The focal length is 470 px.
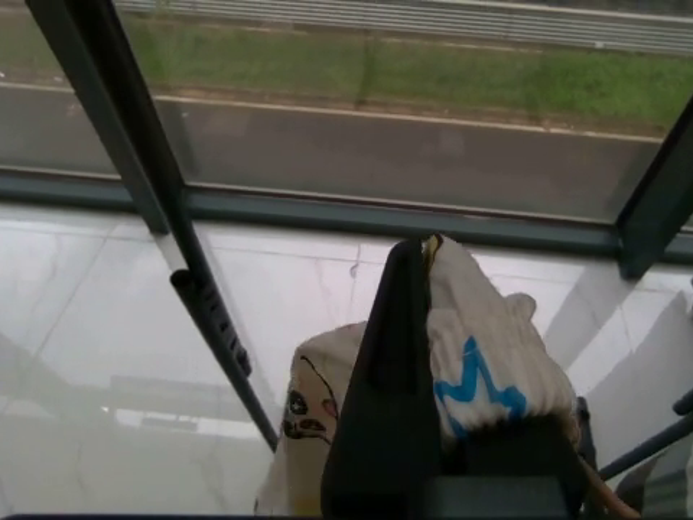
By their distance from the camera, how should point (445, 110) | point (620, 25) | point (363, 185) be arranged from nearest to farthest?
1. point (620, 25)
2. point (445, 110)
3. point (363, 185)

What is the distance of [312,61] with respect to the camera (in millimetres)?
1191

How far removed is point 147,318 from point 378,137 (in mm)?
836

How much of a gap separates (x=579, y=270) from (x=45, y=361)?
5.122ft

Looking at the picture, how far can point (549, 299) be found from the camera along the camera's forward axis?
1.368 metres

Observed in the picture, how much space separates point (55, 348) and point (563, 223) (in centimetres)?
154.0

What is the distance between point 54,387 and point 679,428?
140.3 centimetres

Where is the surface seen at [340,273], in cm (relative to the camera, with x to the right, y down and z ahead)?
(-1.7, 4.2, 145.2)

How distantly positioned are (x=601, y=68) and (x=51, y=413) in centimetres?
160.2

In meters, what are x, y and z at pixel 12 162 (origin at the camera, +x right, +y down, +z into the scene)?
(-1.091, -0.320, 1.617)

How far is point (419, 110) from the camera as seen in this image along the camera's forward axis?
1249 millimetres

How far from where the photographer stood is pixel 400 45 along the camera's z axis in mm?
1121

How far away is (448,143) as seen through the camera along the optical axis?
4.324 feet

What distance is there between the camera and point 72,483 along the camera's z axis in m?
1.120

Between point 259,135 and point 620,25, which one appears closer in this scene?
point 620,25

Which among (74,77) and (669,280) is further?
(669,280)

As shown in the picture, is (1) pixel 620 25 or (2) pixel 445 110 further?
(2) pixel 445 110

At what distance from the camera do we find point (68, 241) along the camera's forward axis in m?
1.554

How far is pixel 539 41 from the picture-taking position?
1060 millimetres

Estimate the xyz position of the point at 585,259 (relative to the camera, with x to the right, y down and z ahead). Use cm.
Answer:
(77.2, -0.2, 145.7)

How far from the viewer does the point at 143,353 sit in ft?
4.312

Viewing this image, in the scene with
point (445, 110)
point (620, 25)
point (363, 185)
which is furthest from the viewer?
point (363, 185)

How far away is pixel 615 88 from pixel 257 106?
0.939 m
